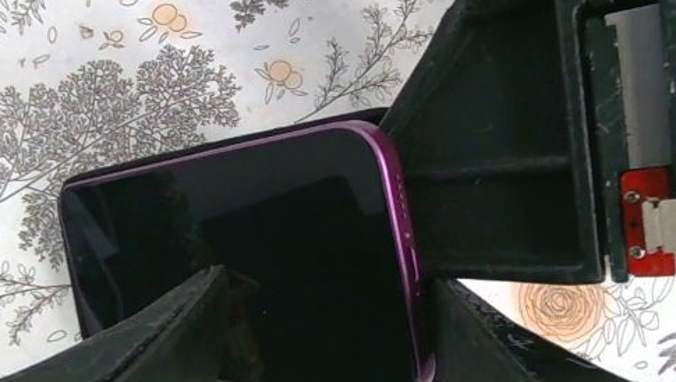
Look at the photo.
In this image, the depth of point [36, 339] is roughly 258mm.
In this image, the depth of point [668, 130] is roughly 106mm.
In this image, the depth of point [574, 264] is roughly 119mm.
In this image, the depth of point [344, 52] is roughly 280mm.
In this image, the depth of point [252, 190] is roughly 158mm.
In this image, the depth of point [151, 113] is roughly 273mm.
